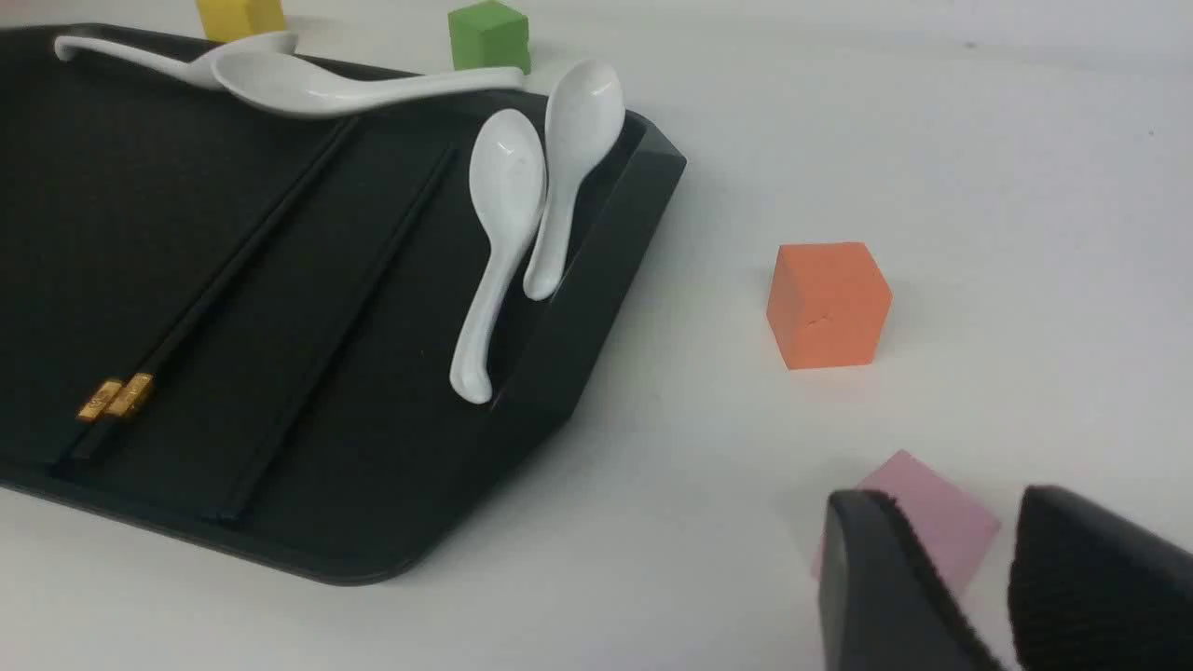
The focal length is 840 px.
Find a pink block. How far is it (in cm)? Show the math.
Position in the image: (931, 521)
Opposite edges: (889, 458), (982, 562)
Span in the image = √((982 - 889)² + (562 - 458)²) = 140 px
Real span ≈ 3.6 cm
Depth = focal length · real span / span in the image = 840 · 3.6 / 140 = 21.6 cm
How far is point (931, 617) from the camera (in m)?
0.078
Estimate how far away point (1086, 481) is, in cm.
27.9
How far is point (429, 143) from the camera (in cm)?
41.9
